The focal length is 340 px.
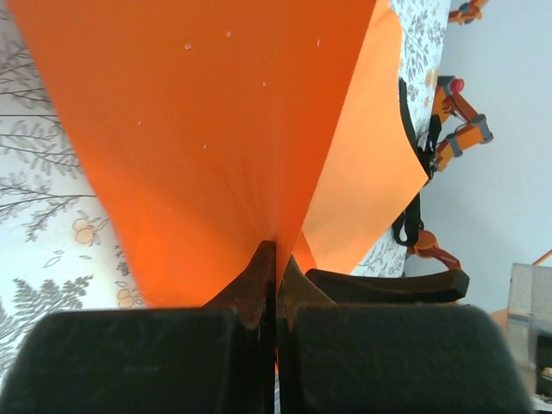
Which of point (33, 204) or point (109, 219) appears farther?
point (109, 219)

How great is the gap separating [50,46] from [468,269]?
73.2 centimetres

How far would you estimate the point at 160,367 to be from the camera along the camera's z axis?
1.19 inches

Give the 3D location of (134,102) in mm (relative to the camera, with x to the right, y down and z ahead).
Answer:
(-78, -60, 191)

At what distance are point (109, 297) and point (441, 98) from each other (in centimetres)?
67.2

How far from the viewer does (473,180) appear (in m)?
0.636

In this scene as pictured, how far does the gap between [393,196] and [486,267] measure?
30.0cm

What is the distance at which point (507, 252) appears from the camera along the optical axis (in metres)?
0.616

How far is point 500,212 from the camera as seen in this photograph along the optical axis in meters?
0.614

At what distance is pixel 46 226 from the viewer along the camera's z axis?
0.187m

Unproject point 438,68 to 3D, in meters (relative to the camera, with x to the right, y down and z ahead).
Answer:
(0.286, -0.240, 0.578)

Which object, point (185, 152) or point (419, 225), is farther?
point (419, 225)

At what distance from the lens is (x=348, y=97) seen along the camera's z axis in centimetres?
37.8

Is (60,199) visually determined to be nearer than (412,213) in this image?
Yes

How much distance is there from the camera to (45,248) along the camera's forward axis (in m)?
0.190

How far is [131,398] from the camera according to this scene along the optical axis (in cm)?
2.9

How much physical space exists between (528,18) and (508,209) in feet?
1.047
